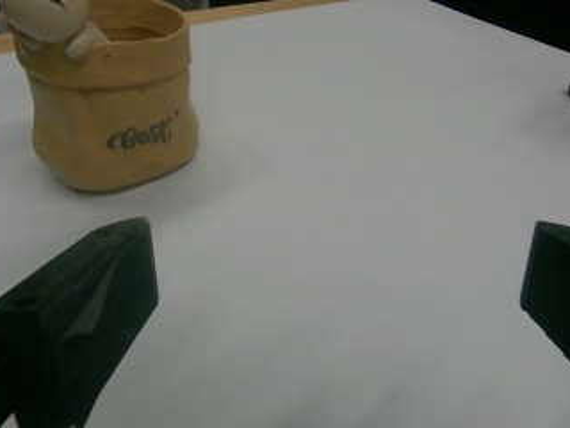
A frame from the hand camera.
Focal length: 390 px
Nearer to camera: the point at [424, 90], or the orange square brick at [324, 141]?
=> Not in this picture
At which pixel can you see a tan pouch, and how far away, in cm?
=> [113, 98], 18 cm
